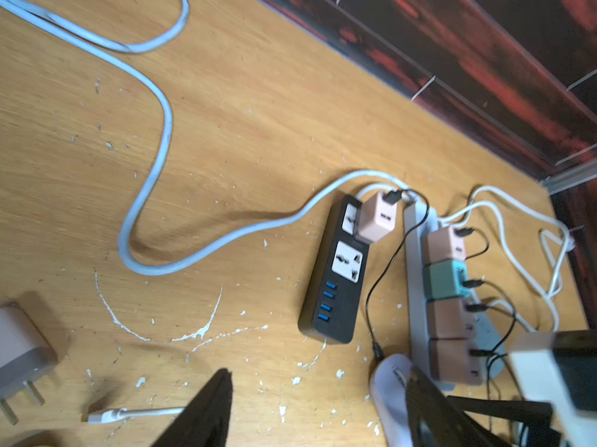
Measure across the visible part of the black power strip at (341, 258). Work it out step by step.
Physical span: about 15.6 cm
Edges: (323, 339), (355, 198)
Span in pixels = sqrt((355 - 323)^2 + (339 - 198)^2) = 145 px
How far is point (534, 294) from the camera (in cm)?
50.6
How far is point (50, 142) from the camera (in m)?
0.22
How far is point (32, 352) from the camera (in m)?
0.16
